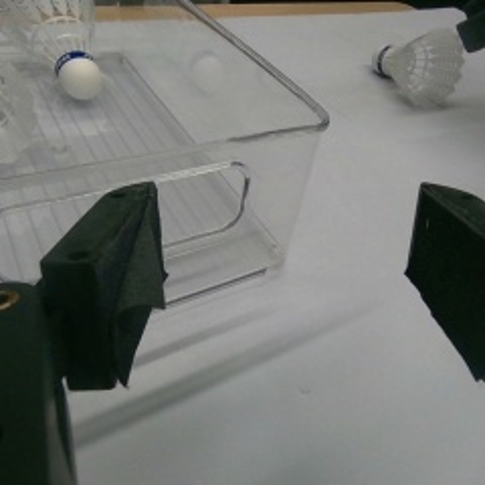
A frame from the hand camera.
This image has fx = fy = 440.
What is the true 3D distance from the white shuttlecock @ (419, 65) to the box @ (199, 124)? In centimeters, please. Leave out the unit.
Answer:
20.5
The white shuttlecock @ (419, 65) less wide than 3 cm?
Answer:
No.
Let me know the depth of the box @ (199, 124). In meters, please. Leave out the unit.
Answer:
0.285
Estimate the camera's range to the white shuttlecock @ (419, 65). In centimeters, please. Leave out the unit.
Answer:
36.9
